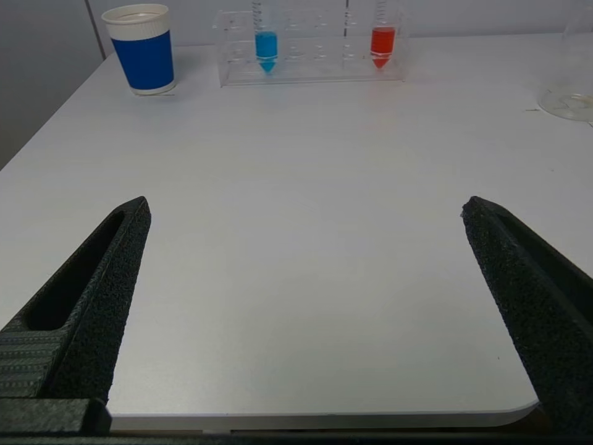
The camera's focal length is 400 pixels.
In this picture, how far from the camera is the point at (403, 322)?
=> Approx. 9.9 inches
I wonder if the point at (475, 167) is further away from the camera than the point at (400, 92). (Y/N)
=> N
Let me know the depth of the point at (537, 87).
=> Approx. 20.2 inches
is the camera less than 33 inches away from the point at (555, 209)
(Y/N)
=> Y
Less than 10 inches from the camera: is that where the point at (343, 205) is? (Y/N)
=> N
Let me know the depth of the point at (241, 411).
=> Approx. 8.2 inches
distance the point at (555, 209) and the point at (403, 322)
=> Approx. 7.1 inches
